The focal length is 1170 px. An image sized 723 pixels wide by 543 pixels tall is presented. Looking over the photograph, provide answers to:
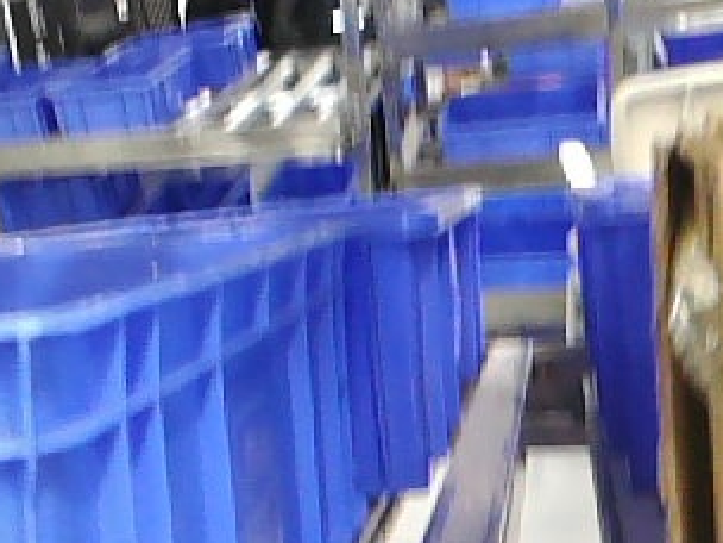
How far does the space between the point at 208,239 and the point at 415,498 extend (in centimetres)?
21.1

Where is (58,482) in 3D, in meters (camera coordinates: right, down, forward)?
(-0.074, 0.052, 0.282)

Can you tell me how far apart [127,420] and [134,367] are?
1.6cm

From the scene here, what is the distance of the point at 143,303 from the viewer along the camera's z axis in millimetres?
317

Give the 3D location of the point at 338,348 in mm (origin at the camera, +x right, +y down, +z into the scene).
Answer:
(-12, 41, 616)

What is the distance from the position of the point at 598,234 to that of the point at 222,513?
36.7 cm

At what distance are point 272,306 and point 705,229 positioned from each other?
0.183m

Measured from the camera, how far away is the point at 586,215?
2.306 feet

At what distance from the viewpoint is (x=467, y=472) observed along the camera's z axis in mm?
680

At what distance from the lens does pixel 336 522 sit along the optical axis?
1.965 feet

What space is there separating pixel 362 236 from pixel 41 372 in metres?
0.417

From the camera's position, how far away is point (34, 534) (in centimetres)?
27.3

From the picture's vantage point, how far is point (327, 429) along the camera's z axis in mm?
586

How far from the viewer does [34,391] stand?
269 mm

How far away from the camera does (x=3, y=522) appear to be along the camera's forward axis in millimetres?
272

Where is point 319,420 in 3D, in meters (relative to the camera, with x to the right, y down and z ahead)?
(-0.020, 0.073, 0.570)

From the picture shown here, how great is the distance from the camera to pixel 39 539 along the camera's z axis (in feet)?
0.906

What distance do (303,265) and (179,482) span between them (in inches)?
7.37
